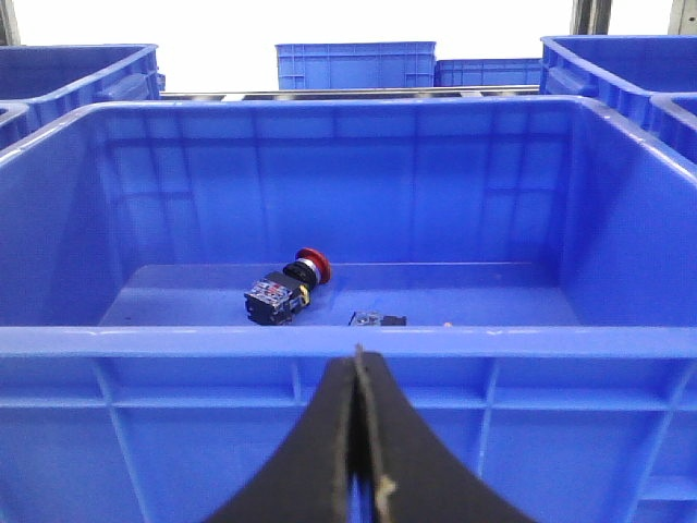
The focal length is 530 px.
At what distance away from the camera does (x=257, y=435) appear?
21.1cm

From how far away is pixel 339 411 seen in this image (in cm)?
8.8

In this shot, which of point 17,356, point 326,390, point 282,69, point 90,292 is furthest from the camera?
point 282,69

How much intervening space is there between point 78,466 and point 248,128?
1.018ft

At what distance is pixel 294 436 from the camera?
0.270ft

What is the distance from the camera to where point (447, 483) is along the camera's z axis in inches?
2.71

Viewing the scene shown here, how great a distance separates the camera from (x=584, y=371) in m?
0.187

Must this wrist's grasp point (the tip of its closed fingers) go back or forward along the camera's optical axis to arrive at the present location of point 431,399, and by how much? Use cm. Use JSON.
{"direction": "forward", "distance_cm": 7.7}

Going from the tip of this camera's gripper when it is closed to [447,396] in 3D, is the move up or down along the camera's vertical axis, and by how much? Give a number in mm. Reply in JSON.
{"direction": "down", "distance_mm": 21}

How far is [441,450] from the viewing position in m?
0.078

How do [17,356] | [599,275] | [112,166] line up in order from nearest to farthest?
[17,356], [599,275], [112,166]

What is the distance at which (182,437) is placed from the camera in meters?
0.212

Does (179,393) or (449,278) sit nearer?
(179,393)

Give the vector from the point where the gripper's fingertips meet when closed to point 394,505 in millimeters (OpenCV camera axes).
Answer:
(3, -2, -52)

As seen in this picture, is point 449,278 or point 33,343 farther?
point 449,278

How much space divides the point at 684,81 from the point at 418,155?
506 mm

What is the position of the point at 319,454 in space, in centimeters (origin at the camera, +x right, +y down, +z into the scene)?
(-0.4, 2.9, 7.7)

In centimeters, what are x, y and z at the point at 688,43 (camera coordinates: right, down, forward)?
(46.2, -27.7, 72.6)

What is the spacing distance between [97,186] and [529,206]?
0.381m

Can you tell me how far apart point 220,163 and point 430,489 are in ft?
1.451

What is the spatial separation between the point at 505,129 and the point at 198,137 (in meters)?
0.264

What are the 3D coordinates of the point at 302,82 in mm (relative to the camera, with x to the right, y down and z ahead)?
(-118, -459, 1480)

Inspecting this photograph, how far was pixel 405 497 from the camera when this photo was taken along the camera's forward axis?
2.58 inches

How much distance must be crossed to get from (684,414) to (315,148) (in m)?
0.344

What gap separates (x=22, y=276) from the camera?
1.164 ft

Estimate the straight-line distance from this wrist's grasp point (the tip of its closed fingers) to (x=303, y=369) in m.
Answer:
0.076

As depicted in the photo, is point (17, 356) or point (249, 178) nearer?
point (17, 356)
